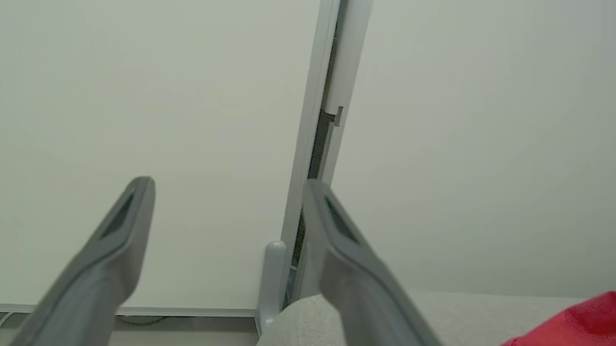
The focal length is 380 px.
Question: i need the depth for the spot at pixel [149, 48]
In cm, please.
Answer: That's 52.5 centimetres.

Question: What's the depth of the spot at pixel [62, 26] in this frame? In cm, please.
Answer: 48.0 centimetres, roughly.

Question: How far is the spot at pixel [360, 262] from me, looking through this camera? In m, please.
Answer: The depth is 0.081 metres.

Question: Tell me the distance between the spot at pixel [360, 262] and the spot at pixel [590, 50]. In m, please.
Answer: They're about 0.811 metres apart.

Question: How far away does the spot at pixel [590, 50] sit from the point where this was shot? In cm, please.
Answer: Close to 71.1 centimetres.

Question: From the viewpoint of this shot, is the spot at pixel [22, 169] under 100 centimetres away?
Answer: yes

